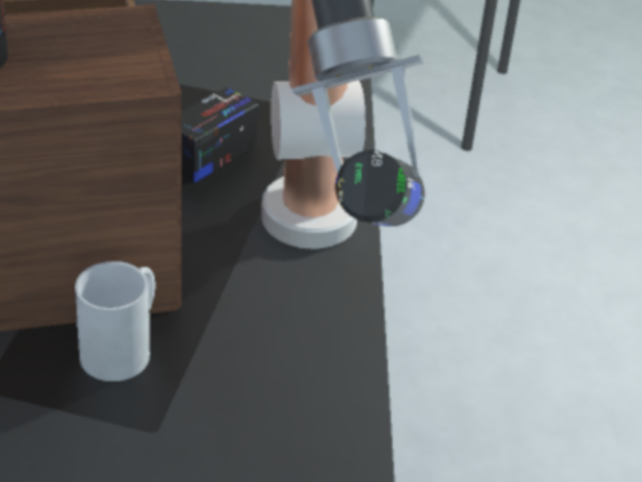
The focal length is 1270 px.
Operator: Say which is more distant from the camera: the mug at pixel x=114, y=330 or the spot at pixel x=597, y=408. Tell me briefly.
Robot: The spot at pixel x=597, y=408.
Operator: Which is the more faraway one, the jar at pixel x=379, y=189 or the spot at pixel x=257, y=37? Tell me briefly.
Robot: Probably the spot at pixel x=257, y=37.
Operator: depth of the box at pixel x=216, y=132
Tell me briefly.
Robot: About 1.8 metres.
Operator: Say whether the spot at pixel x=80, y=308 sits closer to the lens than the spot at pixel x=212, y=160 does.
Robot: yes
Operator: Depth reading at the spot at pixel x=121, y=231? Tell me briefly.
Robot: That's 1.5 metres.
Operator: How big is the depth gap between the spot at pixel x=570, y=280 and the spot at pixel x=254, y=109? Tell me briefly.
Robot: The gap is 0.9 metres.
